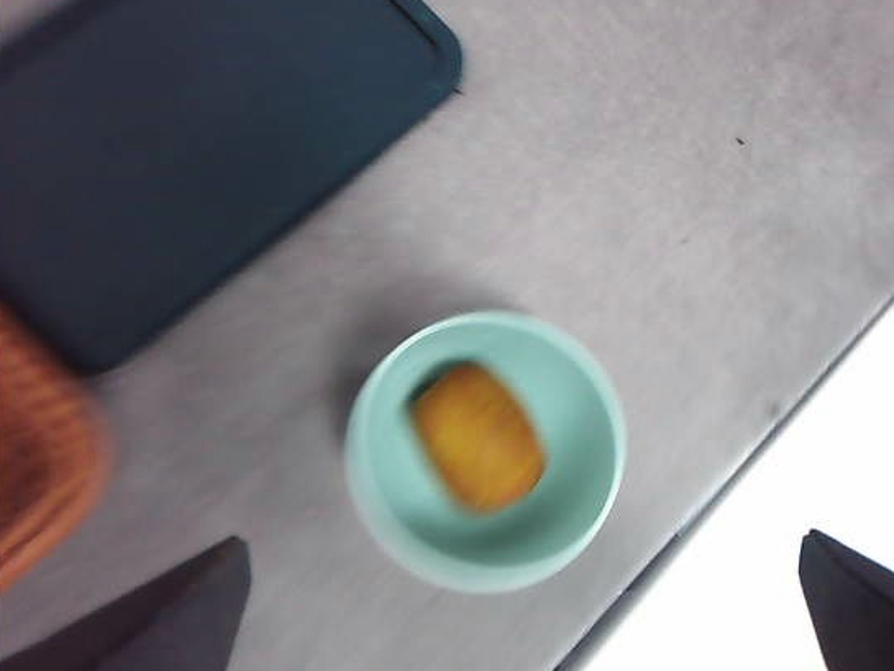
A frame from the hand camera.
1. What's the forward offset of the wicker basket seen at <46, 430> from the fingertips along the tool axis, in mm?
172 mm
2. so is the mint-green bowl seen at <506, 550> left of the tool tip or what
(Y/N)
Y
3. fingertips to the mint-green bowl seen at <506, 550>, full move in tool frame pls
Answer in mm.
11 mm to the left; 125 mm down; 188 mm forward
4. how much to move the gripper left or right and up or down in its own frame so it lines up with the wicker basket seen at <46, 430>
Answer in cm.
19.6 cm to the left; 5.7 cm down
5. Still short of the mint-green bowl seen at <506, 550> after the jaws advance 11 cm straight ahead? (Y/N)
Y
